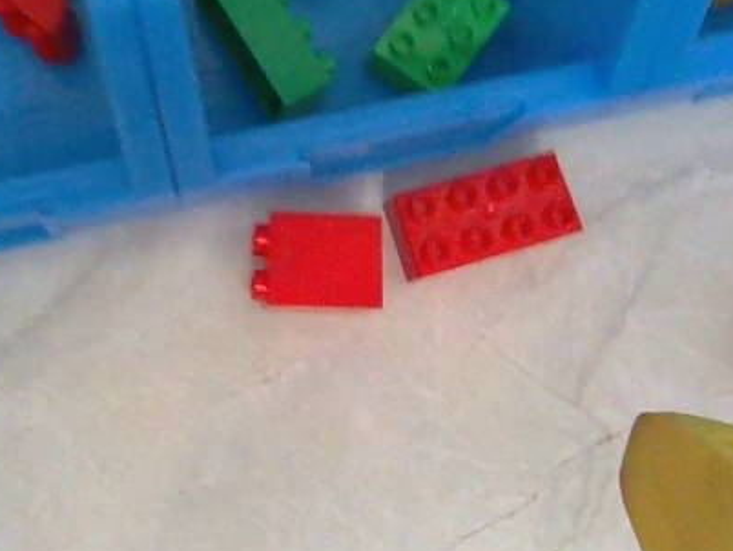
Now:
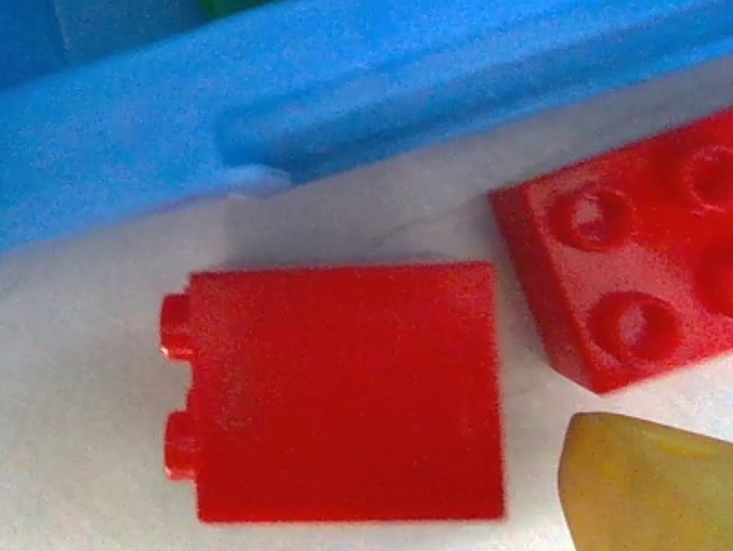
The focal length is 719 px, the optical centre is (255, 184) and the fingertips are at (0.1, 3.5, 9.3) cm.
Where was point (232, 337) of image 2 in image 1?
[285, 237]
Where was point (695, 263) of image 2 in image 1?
[457, 229]
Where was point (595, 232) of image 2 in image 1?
[422, 215]
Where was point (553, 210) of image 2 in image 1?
[407, 205]
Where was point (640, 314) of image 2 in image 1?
[437, 248]
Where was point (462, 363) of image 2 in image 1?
[369, 252]
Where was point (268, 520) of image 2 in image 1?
[294, 305]
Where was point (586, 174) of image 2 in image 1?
[421, 193]
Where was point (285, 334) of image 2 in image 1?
[305, 237]
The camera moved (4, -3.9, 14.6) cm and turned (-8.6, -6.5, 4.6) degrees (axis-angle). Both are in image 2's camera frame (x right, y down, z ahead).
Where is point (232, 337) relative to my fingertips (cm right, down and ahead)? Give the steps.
In image 1: (285, 237)
Lens distortion: small
Without the rotation = (285, 237) rotated by (8.6, 6.5, -4.6) degrees = (367, 123)
Disparity in y = 123 - 337 = -214 px
Pixels from centre = 123 - 184 = -61 px
Depth = (focal length * move down - pixels from centre * move ahead) / disparity = (719 * (-3.9) - (-61) * 14.6) / (-214) = (-2804.1 - (-890.6)) / (-214) = -1913.5 / (-214) = 8.9 cm
Right of the camera = (x - centre x) * depth / focal length = (232 - 255) * 8.9 / 719 = -0.3 cm
Down from the camera = (y - centre y) * depth / focal length = (337 - 184) * 8.9 / 719 = 1.9 cm
Offset = (right, down, depth) - fingertips = (-0.3, 1.9, 8.9) - (0.1, 3.5, 9.3) = (-0.4, -1.6, -0.4) cm
If I closed now, would that point be between the fingertips? maybe
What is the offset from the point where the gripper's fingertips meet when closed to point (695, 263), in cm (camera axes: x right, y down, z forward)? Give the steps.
In image 1: (457, 229)
Lens distortion: small
Without the rotation = (457, 229) rotated by (8.6, 6.5, -4.6) degrees = (548, 100)
Disparity in y = 100 - 263 = -163 px
Pixels from centre = 100 - 184 = -84 px
Depth = (focal length * move down - pixels from centre * move ahead) / disparity = (719 * (-3.9) - (-84) * 14.6) / (-163) = (-2804.1 - (-1226.4)) / (-163) = -1577.7 / (-163) = 9.7 cm
Right of the camera = (x - centre x) * depth / focal length = (695 - 255) * 9.7 / 719 = 5.9 cm
Down from the camera = (y - centre y) * depth / focal length = (263 - 184) * 9.7 / 719 = 1.1 cm
Offset = (right, down, depth) - fingertips = (5.9, 1.1, 9.7) - (0.1, 3.5, 9.3) = (5.8, -2.4, 0.4) cm
If I closed now, would that point be between the fingertips? no
